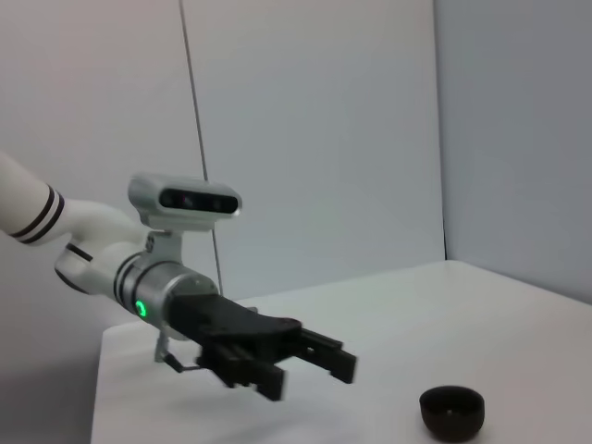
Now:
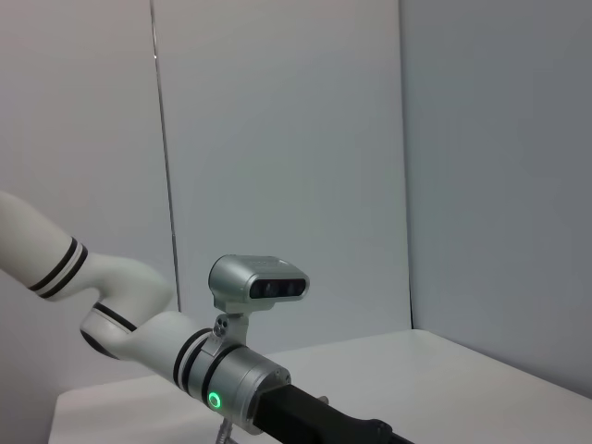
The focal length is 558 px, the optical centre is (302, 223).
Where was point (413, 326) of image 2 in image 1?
[447, 258]
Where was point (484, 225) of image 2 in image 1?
[519, 149]
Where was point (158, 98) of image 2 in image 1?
[180, 30]
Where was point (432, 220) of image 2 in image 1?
[465, 148]
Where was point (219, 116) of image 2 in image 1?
[243, 46]
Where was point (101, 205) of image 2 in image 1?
[130, 143]
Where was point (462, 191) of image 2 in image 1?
[497, 114]
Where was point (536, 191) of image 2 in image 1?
[576, 109]
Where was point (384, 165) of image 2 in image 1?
[414, 92]
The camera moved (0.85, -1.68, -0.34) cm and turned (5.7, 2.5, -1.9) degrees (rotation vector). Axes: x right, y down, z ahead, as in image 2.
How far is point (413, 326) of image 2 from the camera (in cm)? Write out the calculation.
Match in image 1: (447, 258)
Lens distortion: small
With the camera's turn undone = (447, 258) rotated by (-5.7, -2.5, 1.9) degrees = (421, 318)
Disparity in x = 421 - 413 = 8 px, too small to triangulate
Depth: about 100.2 cm
